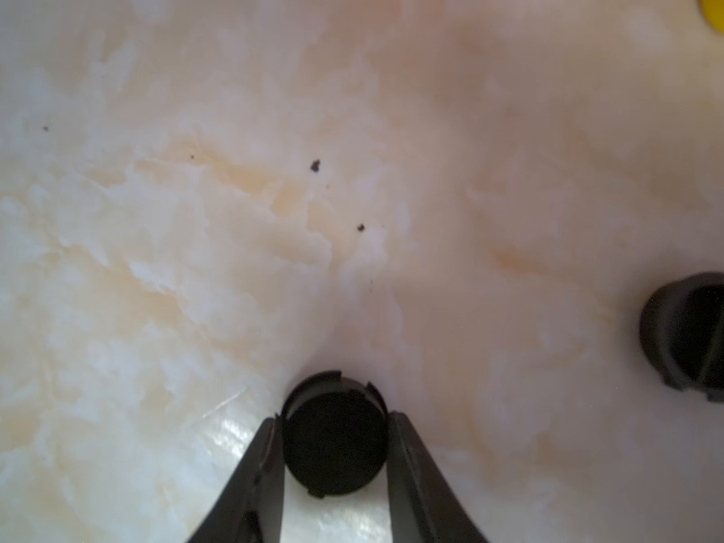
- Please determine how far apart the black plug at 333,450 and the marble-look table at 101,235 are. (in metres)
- roughly 0.10m
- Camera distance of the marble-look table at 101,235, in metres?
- roughly 0.10m
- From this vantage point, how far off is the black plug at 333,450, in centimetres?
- roughly 9cm
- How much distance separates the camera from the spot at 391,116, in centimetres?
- roughly 10cm
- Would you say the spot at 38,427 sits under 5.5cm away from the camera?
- no
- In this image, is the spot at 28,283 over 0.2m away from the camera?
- no
